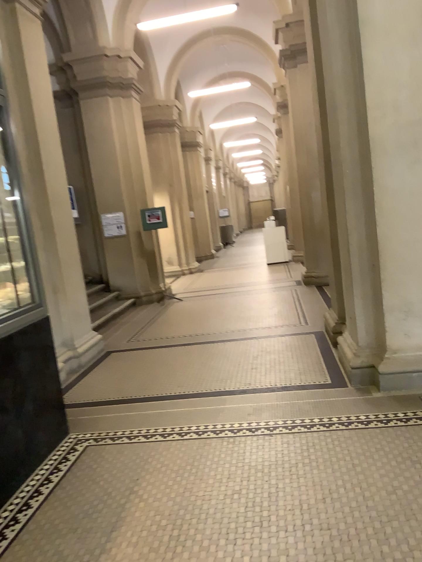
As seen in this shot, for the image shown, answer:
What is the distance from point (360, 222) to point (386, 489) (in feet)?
6.49

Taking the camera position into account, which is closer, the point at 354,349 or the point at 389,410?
the point at 389,410

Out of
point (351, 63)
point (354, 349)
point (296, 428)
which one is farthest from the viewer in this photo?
point (354, 349)

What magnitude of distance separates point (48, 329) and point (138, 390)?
1.13m

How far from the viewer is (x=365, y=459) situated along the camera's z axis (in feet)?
8.73

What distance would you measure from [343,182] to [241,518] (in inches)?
99.6

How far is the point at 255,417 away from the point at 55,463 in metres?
1.40

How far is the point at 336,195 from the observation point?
3.79 m

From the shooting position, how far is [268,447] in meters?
2.94

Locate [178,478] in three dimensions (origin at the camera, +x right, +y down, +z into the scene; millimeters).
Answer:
(-196, 1157, 2709)

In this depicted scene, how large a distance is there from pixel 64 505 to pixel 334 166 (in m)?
3.03

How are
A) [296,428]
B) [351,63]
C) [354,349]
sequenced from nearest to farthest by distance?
[296,428] < [351,63] < [354,349]

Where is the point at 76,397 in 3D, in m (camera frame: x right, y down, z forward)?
(-1.22, 1.07, 4.23)

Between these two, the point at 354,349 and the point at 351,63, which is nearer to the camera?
the point at 351,63

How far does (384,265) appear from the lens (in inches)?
137

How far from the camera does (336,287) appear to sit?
4.19m

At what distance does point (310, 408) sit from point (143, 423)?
1.26 m

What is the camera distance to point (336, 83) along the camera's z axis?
3.56 metres

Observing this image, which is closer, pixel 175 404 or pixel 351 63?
pixel 351 63

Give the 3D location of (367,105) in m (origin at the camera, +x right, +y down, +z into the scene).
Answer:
(1.14, -1.28, 3.42)

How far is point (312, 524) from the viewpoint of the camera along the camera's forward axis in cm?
217

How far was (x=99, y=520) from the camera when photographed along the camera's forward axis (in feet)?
7.96

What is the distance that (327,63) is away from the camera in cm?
363
